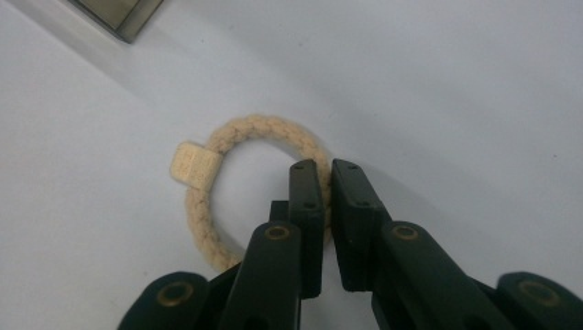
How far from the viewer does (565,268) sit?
11.0 centimetres

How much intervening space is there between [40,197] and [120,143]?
0.03 metres

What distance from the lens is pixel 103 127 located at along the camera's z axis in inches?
4.36

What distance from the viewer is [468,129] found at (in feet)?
0.37

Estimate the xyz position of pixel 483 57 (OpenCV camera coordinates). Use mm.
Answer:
(75, -42, 116)

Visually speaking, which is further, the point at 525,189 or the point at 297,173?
the point at 525,189

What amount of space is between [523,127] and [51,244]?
180 millimetres

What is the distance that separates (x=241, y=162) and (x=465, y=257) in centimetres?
9.0

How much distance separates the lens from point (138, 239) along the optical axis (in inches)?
4.21

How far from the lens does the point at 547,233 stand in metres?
0.11

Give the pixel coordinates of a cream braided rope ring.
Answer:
(205, 212)

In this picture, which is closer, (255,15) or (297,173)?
(297,173)

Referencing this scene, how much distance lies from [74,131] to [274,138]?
7.4 centimetres

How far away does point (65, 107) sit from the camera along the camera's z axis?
11.1cm

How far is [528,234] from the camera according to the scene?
0.11 meters

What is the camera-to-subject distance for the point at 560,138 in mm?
114

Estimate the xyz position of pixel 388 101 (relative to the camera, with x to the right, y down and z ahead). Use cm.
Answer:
(3.7, -2.4, 11.4)
